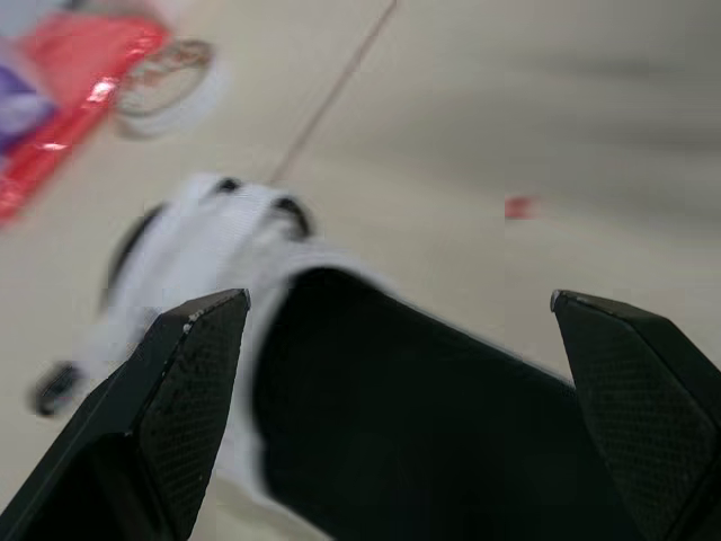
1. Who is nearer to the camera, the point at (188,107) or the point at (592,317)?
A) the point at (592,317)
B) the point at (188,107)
A
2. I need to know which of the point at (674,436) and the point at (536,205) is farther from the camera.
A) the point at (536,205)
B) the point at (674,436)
A
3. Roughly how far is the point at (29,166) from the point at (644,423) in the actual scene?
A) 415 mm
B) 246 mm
A
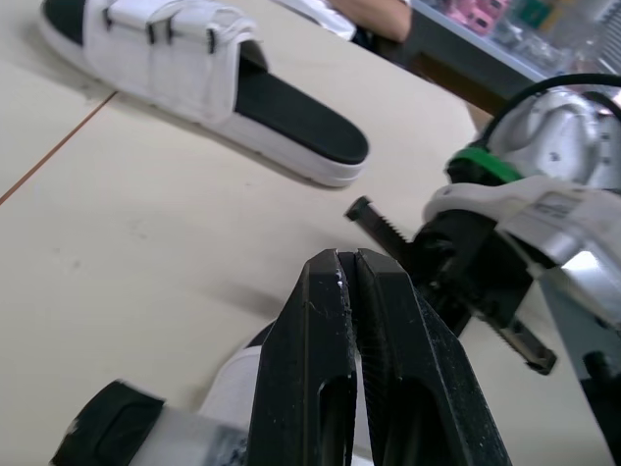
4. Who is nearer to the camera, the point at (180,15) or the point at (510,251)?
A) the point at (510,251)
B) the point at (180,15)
A
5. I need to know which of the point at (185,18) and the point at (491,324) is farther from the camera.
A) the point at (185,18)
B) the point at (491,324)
A
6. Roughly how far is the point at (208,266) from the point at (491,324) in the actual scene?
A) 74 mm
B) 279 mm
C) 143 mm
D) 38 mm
C
